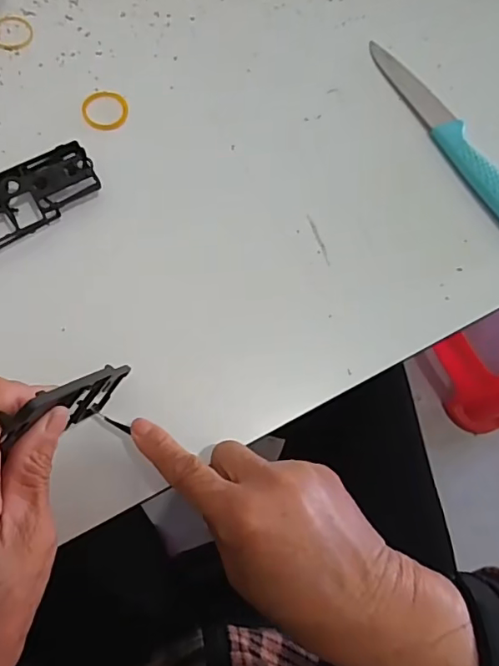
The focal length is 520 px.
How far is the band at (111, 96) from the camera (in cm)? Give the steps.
Edges: (81, 110), (128, 110)
Real size ≈ 3.4 cm
Apparent size = 128 - 81 = 47 px
Distance = focal length × real size / apparent size = 520 × 3.4 / 47 = 37.6 cm
